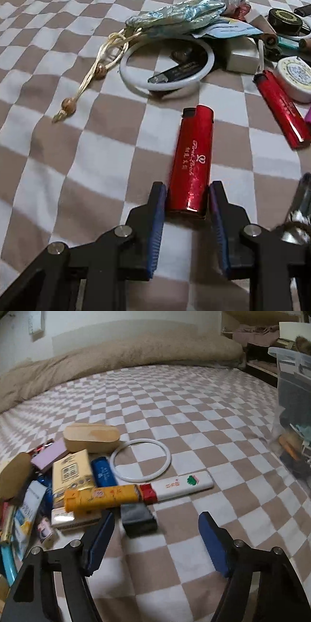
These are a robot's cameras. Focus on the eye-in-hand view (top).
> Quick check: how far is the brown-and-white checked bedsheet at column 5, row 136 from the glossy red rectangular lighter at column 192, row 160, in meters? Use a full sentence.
The brown-and-white checked bedsheet at column 5, row 136 and the glossy red rectangular lighter at column 192, row 160 are 0.147 m apart.
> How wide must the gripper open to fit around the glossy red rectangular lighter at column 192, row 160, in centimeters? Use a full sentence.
The glossy red rectangular lighter at column 192, row 160 measures 2.3 cm across.
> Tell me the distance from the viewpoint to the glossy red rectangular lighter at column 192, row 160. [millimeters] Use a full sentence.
Along the camera's viewing axis, the glossy red rectangular lighter at column 192, row 160 is 128 mm out.
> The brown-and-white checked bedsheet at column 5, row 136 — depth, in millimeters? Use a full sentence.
The range from the camera to the brown-and-white checked bedsheet at column 5, row 136 is 135 mm.
